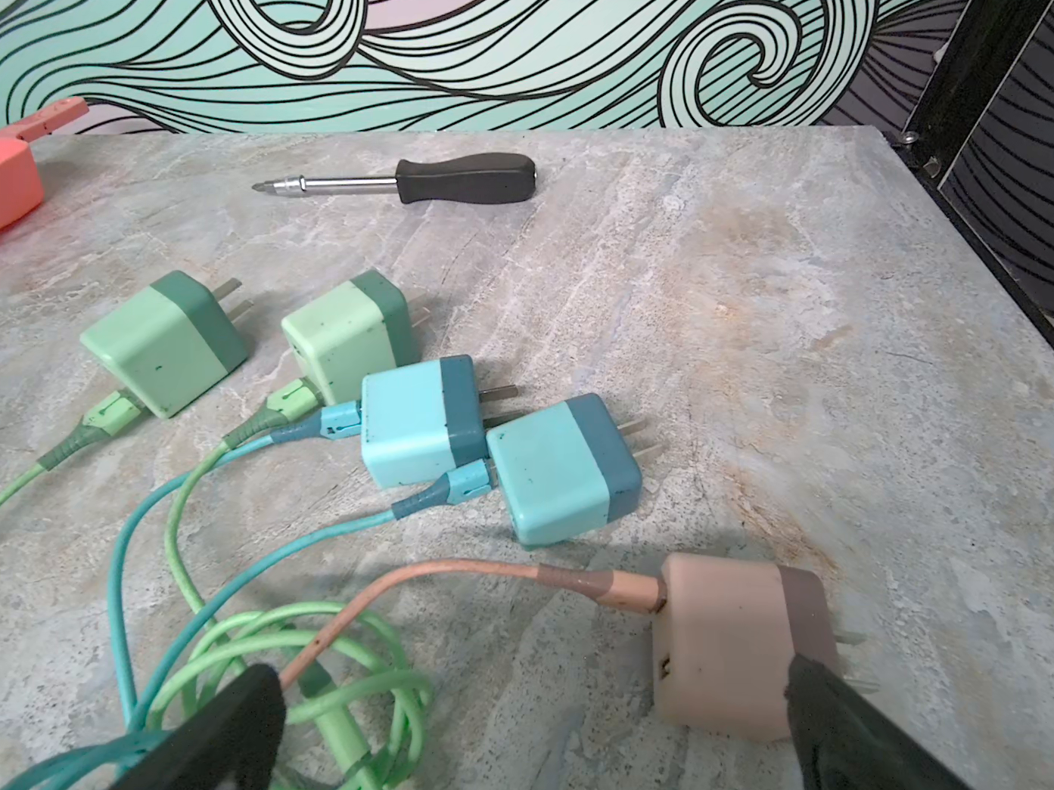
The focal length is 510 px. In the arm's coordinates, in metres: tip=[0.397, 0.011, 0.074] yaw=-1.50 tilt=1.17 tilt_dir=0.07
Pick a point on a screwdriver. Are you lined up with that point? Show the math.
Screwdriver: pixel (481, 177)
Spot straight below the gripper: (525, 751)
Error right in the picture ≈ -0.025 m
Error up in the picture ≈ 0.269 m
Picture right, in the arm's axes = (cos(yaw), sin(yaw)) = (cos(-1.50), sin(-1.50)) = (0.071, -0.997)
Picture up, in the arm's axes = (-sin(yaw), cos(yaw)) = (0.997, 0.071)
Move = error right · picture right + error up · picture up = -0.025 · (0.071, -0.997) + 0.269 · (0.997, 0.071) = (0.266, 0.044) m
Goal = tip + move = (0.397, 0.011) + (0.266, 0.044) = (0.663, 0.055) m
Distance to move = √(0.266² + 0.044²) = 0.270 m
Lined up (within 0.02 m)? 0.270 ≥ 0.02, so no
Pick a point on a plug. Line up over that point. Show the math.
Plug: pixel (169, 344)
Spot straight below the gripper: (525, 751)
Error right in the picture ≈ -0.144 m
Error up in the picture ≈ 0.129 m
Picture right, in the arm's axes = (cos(yaw), sin(yaw)) = (cos(-1.50), sin(-1.50)) = (0.071, -0.997)
Picture up, in the arm's axes = (-sin(yaw), cos(yaw)) = (0.997, 0.071)
Move = error right · picture right + error up · picture up = -0.144 · (0.071, -0.997) + 0.129 · (0.997, 0.071) = (0.118, 0.153) m
Goal = tip + move = (0.397, 0.011) + (0.118, 0.153) = (0.515, 0.164) m
Distance to move = √(0.118² + 0.153²) = 0.193 m
Lined up before moving (within 0.02 m)? 0.193 ≥ 0.02, so no
